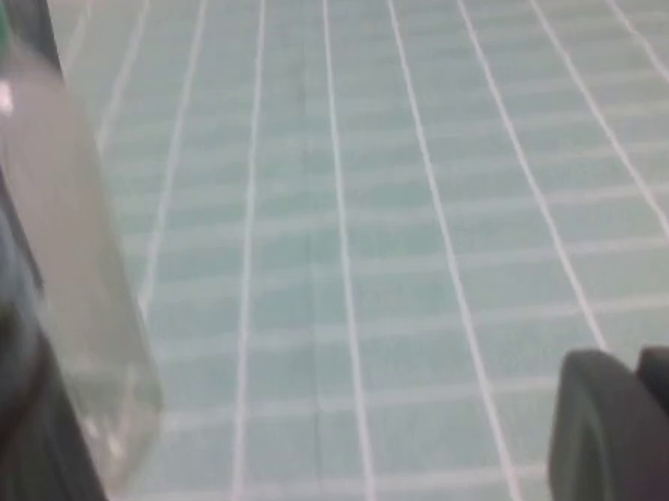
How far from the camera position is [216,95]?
591 millimetres

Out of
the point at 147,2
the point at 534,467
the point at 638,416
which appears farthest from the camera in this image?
the point at 147,2

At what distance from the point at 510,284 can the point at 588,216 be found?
63 mm

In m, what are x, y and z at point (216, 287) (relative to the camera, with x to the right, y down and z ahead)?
(-0.056, 0.017, 0.429)

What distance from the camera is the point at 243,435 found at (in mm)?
353

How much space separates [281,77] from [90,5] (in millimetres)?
233

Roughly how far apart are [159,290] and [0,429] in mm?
230

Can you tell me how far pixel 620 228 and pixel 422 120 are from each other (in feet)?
0.481

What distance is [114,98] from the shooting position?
0.605m

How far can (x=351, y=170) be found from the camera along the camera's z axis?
19.67 inches

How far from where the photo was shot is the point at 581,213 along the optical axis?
44.4cm

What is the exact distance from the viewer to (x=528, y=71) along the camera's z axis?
57.2 cm

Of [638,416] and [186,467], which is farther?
[186,467]

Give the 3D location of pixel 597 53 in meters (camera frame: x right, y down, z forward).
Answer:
(0.164, -0.123, 0.582)

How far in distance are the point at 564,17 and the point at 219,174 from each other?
0.277m

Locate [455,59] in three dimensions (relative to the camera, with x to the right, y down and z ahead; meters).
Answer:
(0.078, -0.124, 0.597)

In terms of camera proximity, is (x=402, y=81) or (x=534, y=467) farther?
(x=402, y=81)

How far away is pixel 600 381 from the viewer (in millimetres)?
106

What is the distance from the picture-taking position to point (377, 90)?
57.3 cm

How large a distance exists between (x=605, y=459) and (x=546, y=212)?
37.2 cm

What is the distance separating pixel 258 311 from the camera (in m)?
0.412

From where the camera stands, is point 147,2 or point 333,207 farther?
point 147,2

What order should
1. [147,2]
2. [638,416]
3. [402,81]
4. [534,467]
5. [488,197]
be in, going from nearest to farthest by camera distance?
[638,416] < [534,467] < [488,197] < [402,81] < [147,2]
